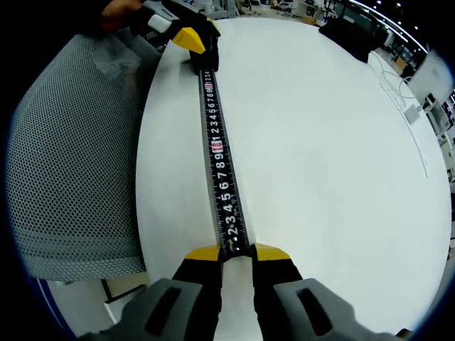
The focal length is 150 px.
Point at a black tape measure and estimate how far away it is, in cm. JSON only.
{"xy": [226, 205], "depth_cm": 12.9}
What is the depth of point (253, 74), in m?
0.195
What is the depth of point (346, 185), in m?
0.138
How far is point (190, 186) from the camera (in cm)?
14.6
